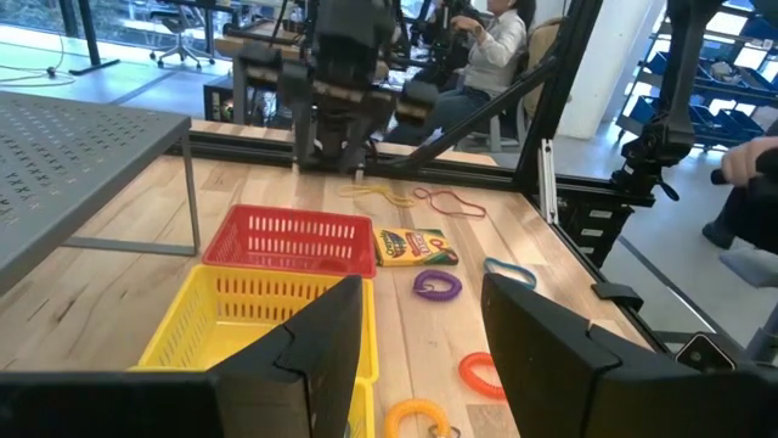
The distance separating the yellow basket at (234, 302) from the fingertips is 0.29 m.
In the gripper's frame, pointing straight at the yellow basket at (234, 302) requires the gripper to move down.
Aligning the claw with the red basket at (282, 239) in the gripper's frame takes 0.13 m left and 0.11 m down.
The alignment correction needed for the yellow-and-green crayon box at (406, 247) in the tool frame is 0.01 m right and 0.14 m down.
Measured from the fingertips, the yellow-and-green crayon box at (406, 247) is 0.39 m away.
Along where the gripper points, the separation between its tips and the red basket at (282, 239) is 0.32 m.
